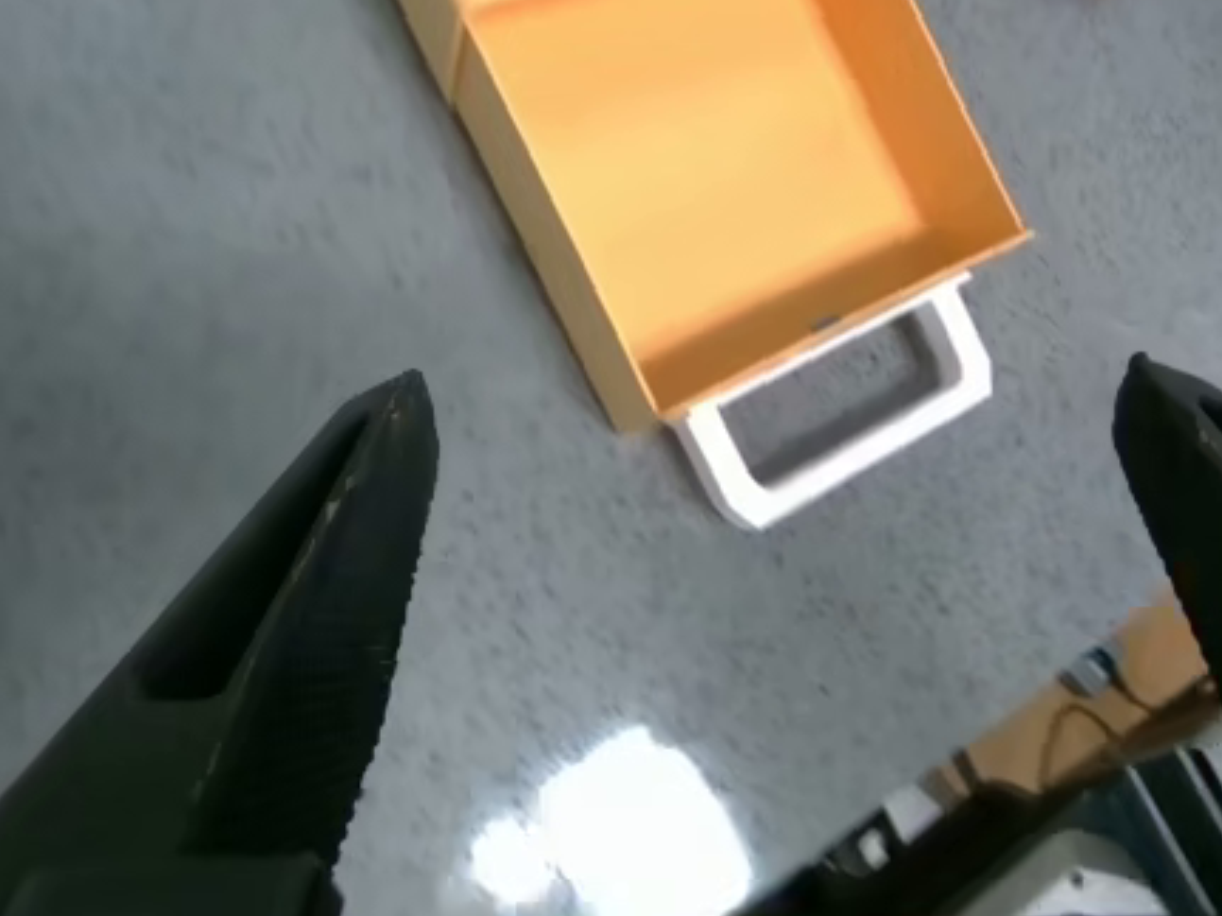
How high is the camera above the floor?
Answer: 14.7in
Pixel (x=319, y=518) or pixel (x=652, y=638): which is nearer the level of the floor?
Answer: pixel (x=652, y=638)
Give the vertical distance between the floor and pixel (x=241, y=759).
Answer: 11.6in
